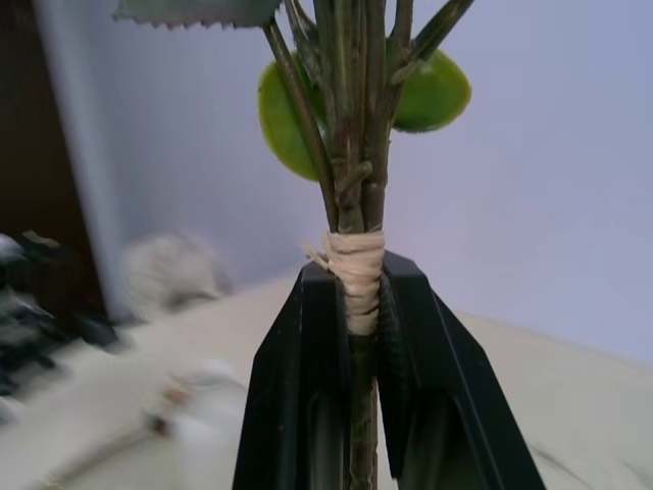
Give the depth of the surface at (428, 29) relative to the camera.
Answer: The surface at (428, 29) lies at roughly 3.1 inches from the camera.
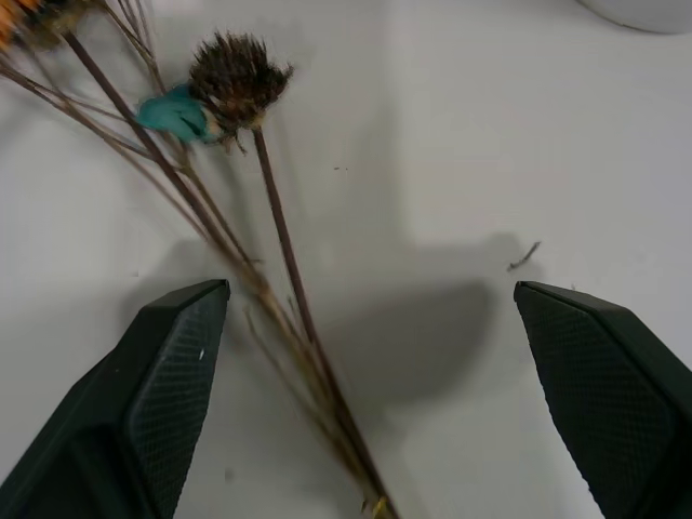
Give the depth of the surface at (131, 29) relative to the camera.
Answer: The surface at (131, 29) lies at roughly 5.0 inches from the camera.
